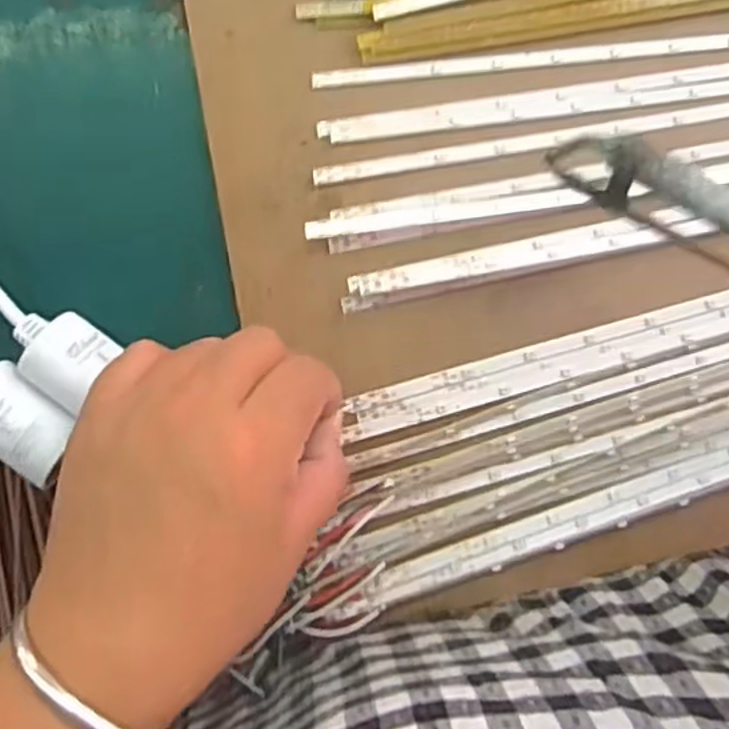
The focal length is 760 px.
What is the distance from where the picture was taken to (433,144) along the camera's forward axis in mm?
297

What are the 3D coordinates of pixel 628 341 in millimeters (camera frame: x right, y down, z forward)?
(104, -12, 305)

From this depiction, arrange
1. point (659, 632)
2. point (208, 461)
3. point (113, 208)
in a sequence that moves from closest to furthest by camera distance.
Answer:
point (208, 461)
point (659, 632)
point (113, 208)

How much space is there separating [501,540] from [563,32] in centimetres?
20.2

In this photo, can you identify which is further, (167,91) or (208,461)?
(167,91)

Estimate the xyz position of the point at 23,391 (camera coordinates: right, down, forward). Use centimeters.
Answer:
(-12.2, 0.5, 28.9)

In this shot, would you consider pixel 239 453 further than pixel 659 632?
No

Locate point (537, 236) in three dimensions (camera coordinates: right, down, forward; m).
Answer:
(0.069, -0.053, 0.299)

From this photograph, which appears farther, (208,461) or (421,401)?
(421,401)

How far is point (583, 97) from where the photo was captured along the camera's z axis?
0.30 meters

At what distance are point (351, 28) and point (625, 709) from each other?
9.64 inches

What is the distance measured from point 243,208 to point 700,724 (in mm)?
219

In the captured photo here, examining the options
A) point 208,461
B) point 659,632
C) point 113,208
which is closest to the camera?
point 208,461

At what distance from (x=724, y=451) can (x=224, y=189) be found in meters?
0.22

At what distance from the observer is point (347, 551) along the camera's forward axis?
0.31m

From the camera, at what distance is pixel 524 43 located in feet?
0.96

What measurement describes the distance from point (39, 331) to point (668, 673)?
0.23m

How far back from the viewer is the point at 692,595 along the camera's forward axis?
0.30m

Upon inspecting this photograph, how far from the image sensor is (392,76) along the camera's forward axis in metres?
0.29

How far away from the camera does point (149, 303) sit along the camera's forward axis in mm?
306

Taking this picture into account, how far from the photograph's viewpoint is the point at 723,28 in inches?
11.53

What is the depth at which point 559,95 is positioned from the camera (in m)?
0.30

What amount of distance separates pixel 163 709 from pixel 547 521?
145 mm
